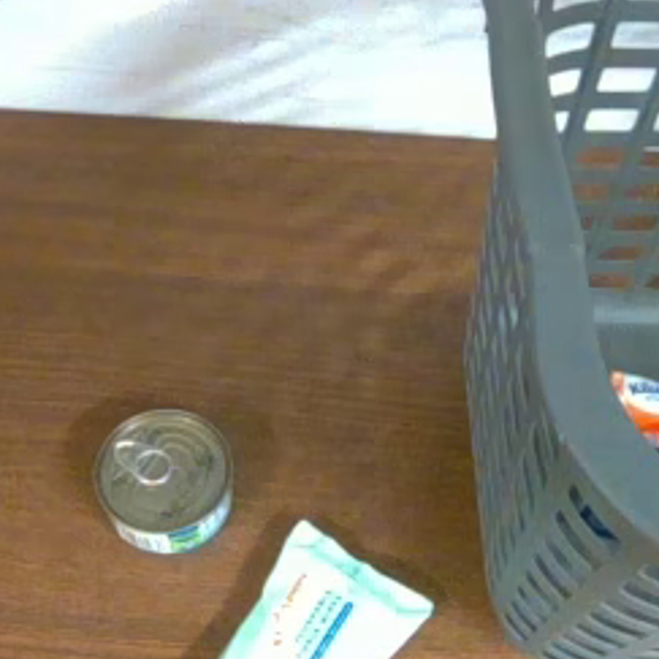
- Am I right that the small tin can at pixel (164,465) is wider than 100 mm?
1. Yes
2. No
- 2.
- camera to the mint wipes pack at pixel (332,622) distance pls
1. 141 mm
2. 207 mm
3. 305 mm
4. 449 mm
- 4.
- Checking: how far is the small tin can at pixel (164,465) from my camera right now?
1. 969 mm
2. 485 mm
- 2.
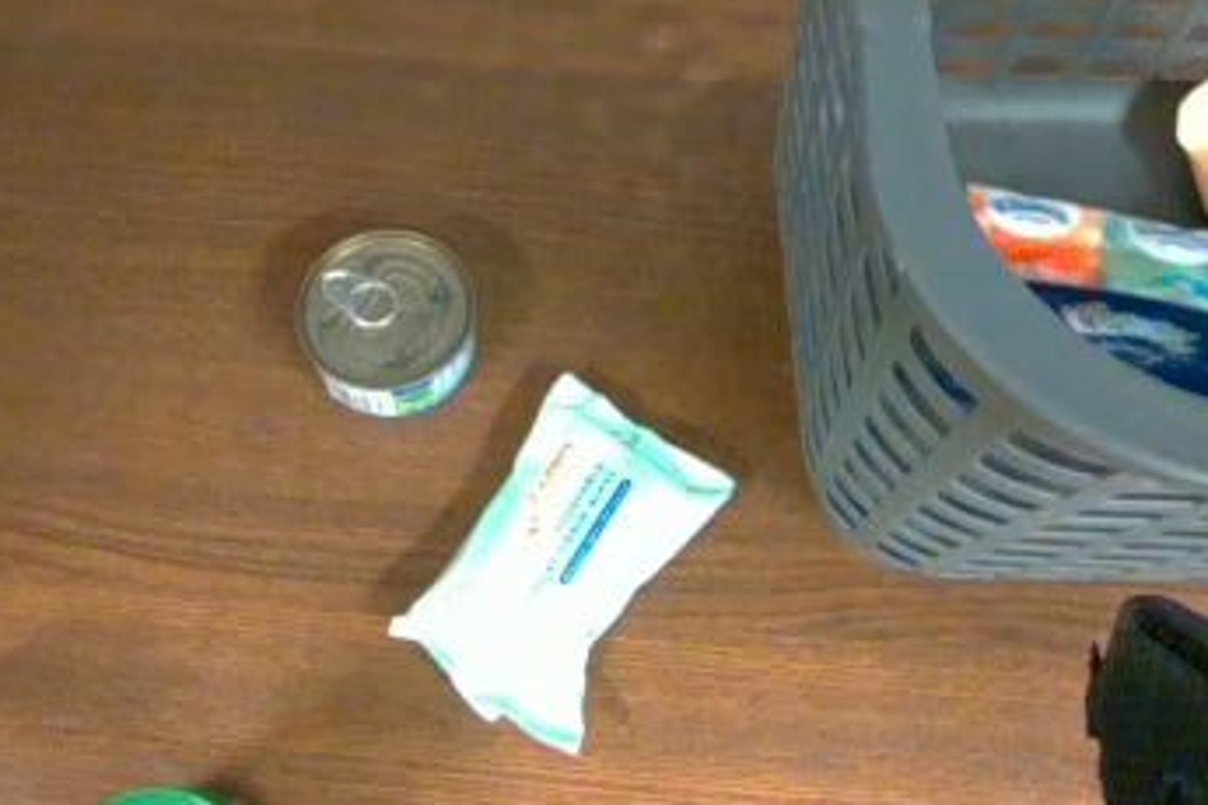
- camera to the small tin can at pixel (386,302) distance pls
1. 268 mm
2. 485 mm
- 2.
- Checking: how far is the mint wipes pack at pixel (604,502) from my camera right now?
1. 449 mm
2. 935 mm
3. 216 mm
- 1.
